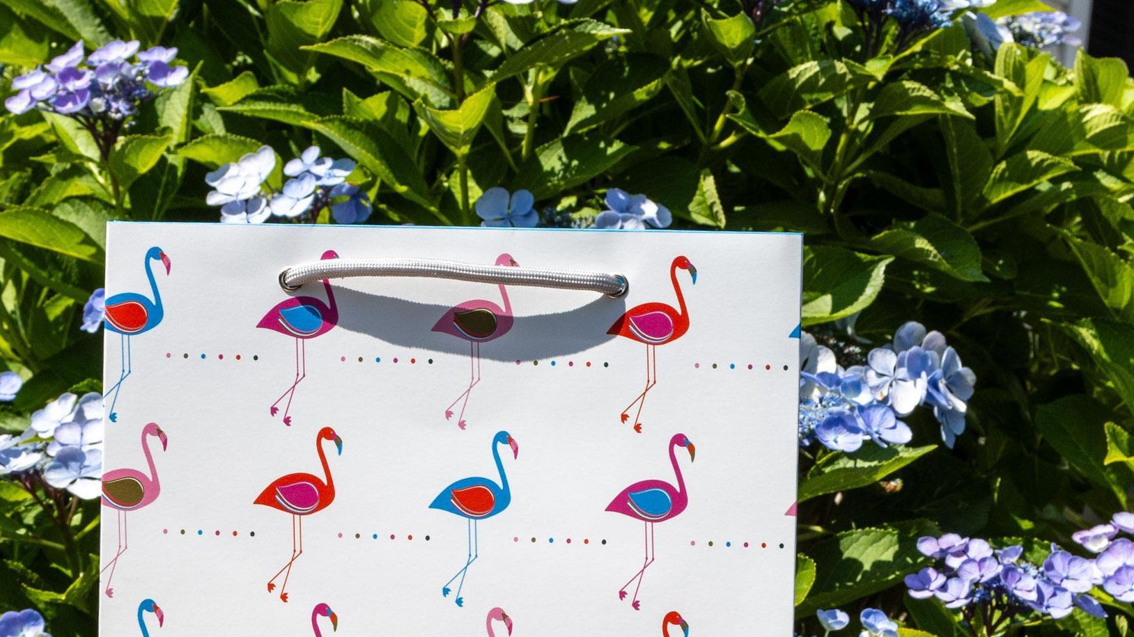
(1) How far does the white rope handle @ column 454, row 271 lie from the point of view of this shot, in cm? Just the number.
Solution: 77.2
